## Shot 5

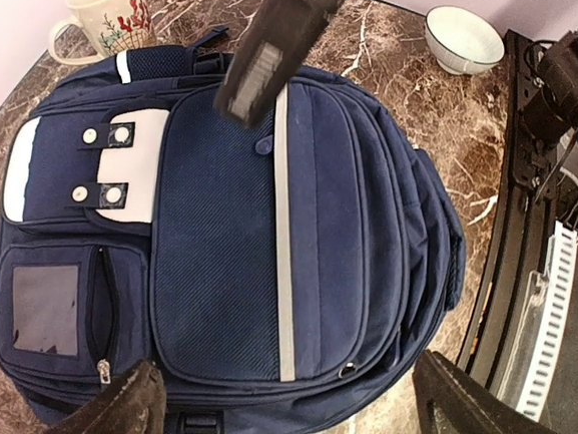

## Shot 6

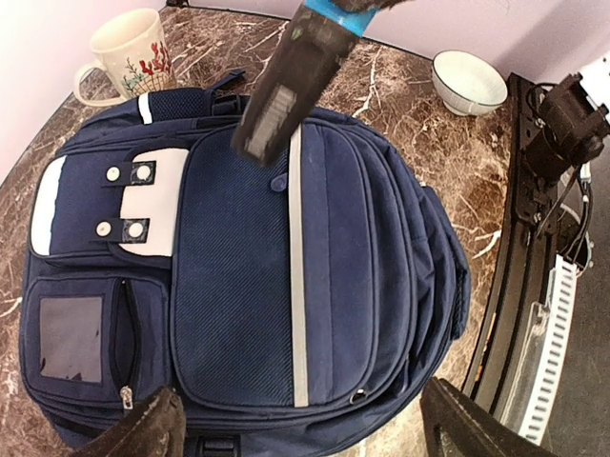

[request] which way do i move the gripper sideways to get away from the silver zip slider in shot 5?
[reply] right
